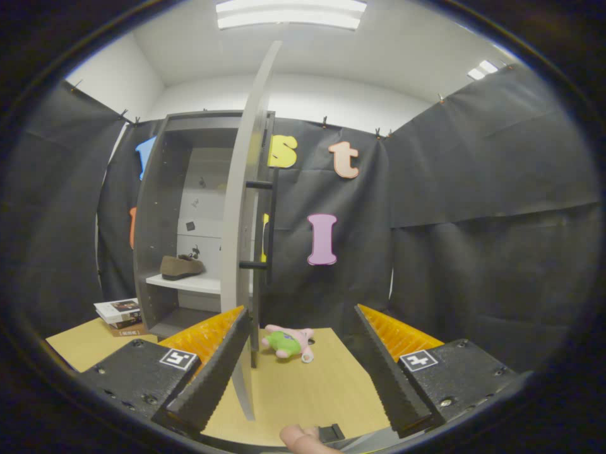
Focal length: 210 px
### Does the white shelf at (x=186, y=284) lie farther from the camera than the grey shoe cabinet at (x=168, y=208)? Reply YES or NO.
NO

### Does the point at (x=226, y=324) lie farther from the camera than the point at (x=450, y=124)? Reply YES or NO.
NO

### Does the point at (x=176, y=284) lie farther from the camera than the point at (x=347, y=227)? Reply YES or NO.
NO

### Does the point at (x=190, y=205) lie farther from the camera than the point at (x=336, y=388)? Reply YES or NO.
YES

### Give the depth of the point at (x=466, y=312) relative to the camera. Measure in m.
0.586 m

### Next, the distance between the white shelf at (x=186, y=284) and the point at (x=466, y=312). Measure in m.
1.066 m

